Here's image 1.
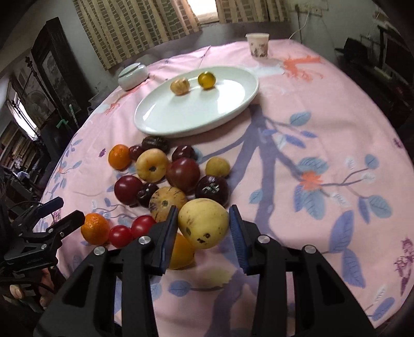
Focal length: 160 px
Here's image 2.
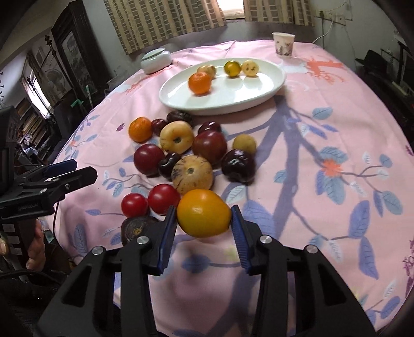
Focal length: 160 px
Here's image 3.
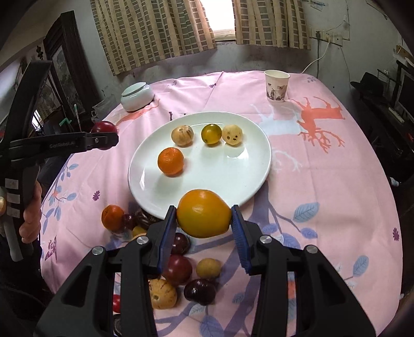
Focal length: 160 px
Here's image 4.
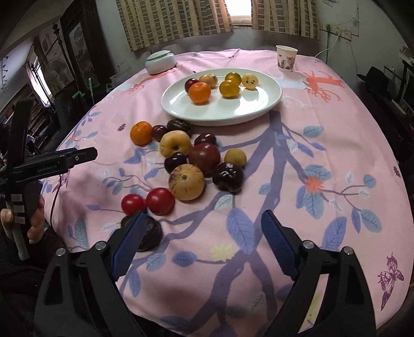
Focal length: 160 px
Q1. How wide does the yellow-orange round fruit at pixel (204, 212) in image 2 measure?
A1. I'd say 0.039 m.

